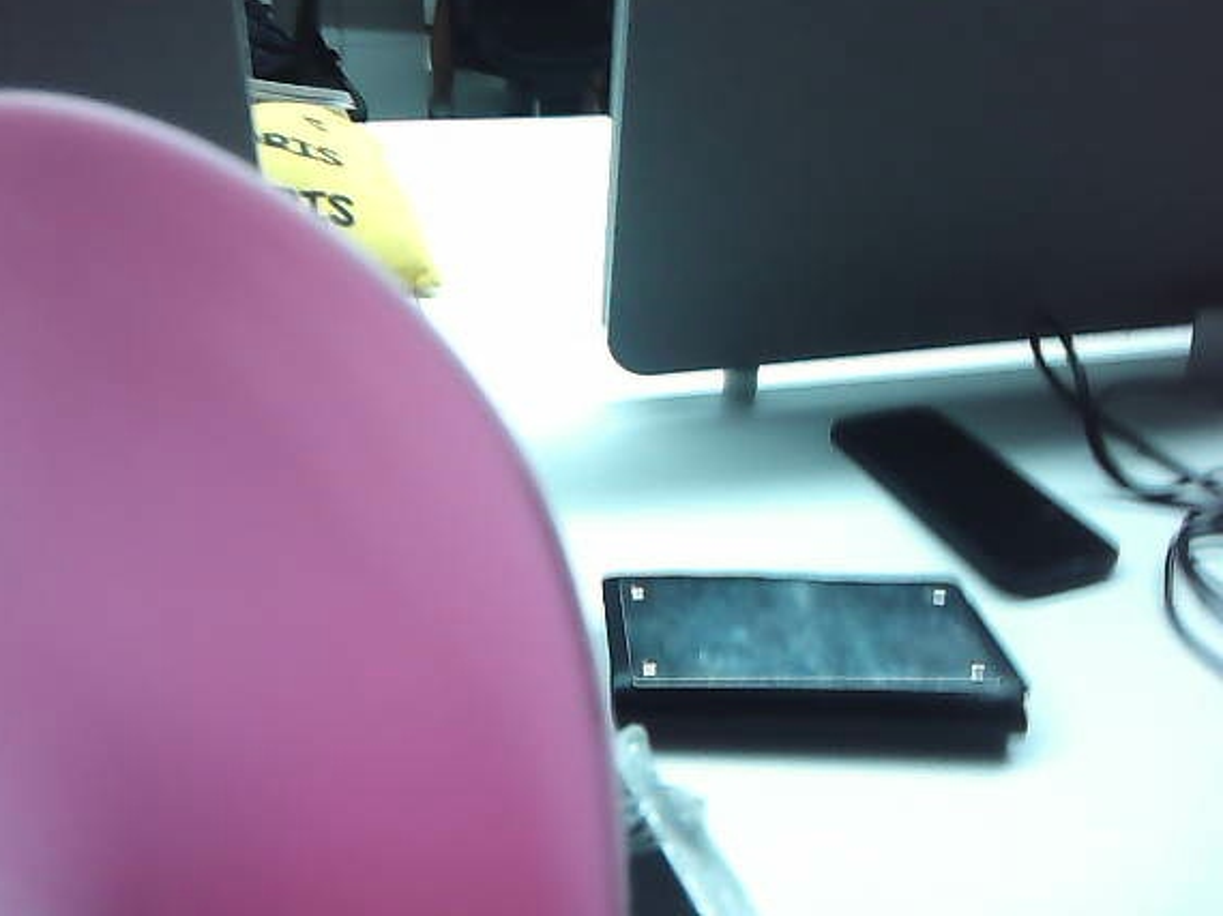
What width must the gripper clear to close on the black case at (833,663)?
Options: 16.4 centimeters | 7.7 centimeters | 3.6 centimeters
7.7 centimeters
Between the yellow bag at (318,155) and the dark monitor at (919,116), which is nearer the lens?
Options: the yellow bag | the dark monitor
the dark monitor
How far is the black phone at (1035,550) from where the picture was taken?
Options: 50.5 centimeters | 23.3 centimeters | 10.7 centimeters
50.5 centimeters
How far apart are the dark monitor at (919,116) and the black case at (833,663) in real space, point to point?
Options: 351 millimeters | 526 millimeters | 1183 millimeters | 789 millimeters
351 millimeters
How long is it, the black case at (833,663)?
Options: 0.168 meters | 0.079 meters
0.168 meters
